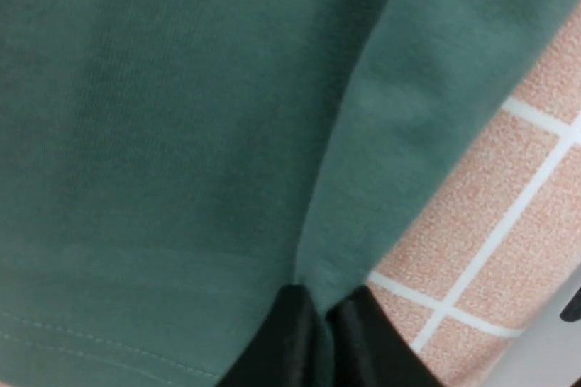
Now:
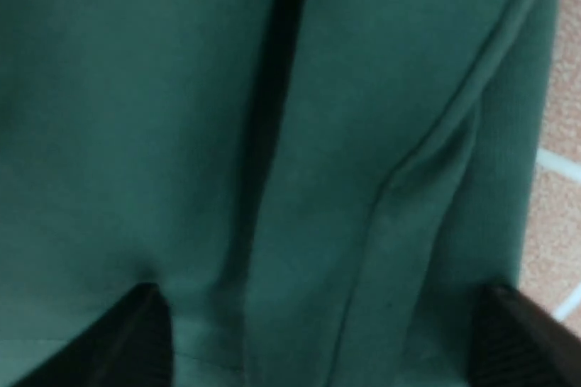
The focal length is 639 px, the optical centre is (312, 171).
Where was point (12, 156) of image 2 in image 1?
out of view
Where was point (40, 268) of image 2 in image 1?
out of view
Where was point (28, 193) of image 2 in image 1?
out of view
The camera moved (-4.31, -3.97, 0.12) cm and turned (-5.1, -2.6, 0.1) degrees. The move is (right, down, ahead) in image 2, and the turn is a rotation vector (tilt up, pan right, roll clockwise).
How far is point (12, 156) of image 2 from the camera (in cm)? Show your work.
Match in image 1: out of view, so can't triangulate
Depth by eye ≈ 11.3 cm
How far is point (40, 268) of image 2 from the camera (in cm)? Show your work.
Match in image 1: out of view, so can't triangulate
Depth by eye ≈ 12.4 cm
